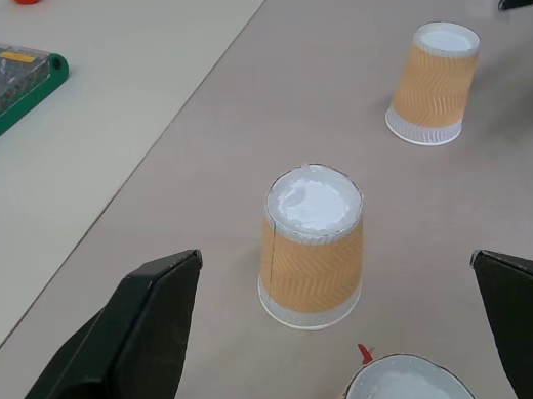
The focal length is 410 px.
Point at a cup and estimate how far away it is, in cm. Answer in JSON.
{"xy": [425, 112], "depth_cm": 34.8}
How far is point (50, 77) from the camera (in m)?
0.415
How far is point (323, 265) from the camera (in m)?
0.211
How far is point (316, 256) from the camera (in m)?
0.205
